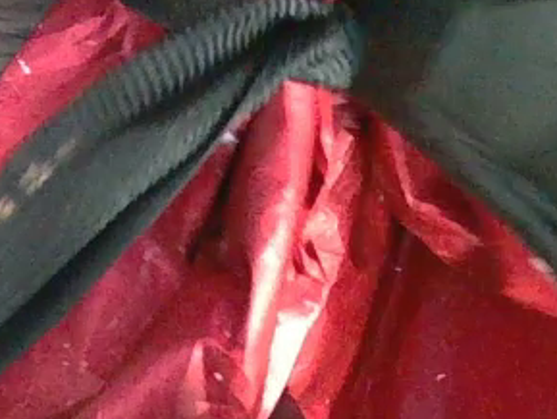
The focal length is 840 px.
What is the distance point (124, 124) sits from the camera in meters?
0.075

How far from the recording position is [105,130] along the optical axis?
0.074 m

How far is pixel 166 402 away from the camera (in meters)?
0.091

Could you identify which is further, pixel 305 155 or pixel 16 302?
pixel 305 155

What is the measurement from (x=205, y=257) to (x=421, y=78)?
3.4 centimetres

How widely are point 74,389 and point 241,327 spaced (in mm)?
21

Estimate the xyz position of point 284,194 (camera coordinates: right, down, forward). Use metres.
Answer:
(0.001, -0.002, 0.099)

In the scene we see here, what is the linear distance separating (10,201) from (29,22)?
1.77 inches

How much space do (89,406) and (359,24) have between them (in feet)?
0.168

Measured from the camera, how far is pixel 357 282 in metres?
0.139

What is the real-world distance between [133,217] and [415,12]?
33 mm

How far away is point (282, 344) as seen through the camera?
0.099 m

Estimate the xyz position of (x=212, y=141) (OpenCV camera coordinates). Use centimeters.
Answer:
(-0.6, -0.6, 8.1)

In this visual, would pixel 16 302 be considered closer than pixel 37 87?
Yes

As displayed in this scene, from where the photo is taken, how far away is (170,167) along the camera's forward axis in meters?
0.078

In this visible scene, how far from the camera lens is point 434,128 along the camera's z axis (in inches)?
3.32

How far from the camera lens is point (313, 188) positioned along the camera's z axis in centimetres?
10.7

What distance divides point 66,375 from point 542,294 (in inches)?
3.03

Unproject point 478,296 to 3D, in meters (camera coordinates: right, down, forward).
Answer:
(0.033, 0.014, 0.138)

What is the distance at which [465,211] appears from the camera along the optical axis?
13.1 centimetres
